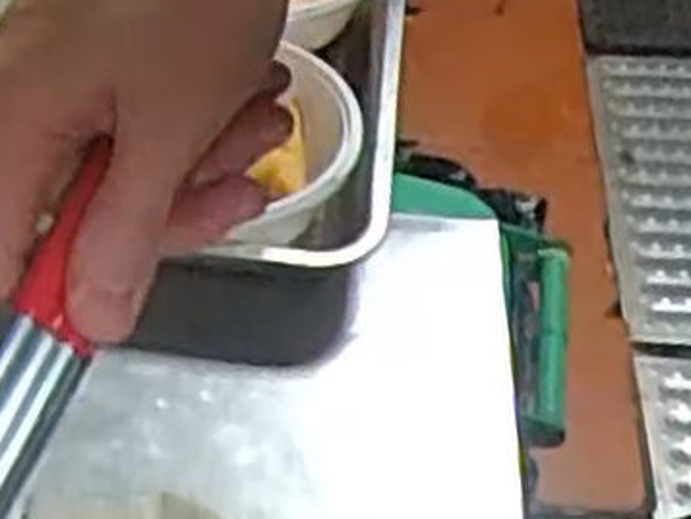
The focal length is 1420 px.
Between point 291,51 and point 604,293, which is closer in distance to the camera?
point 291,51

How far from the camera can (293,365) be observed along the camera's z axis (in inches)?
30.64

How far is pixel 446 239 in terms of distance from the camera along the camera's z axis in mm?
853

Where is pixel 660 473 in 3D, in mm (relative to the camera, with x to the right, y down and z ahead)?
(365, 248, 1723)

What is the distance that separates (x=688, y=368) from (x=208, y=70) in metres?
1.562

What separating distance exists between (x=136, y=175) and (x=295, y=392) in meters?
0.430

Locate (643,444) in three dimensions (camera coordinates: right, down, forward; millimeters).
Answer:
(353, 219, 1759)

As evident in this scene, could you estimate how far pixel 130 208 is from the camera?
0.348 meters

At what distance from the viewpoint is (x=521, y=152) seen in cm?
224.0

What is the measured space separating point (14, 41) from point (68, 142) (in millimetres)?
29

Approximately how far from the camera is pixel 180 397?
74.5 cm

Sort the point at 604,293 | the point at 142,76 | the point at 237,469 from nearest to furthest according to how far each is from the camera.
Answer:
the point at 142,76, the point at 237,469, the point at 604,293

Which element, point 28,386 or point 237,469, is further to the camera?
point 237,469

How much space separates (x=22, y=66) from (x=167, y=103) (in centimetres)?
3.8

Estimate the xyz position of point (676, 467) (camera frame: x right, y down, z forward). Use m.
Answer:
(0.383, 0.241, 1.726)

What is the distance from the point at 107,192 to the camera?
34.6cm

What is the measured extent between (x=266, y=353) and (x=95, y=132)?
43.3 cm

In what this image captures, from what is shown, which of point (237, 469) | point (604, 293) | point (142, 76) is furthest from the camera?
point (604, 293)

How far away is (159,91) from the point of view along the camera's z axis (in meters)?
0.345

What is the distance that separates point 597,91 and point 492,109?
0.528 feet

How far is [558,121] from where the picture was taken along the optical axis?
2236mm

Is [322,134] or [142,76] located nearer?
[142,76]

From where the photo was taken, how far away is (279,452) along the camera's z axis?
0.729 m
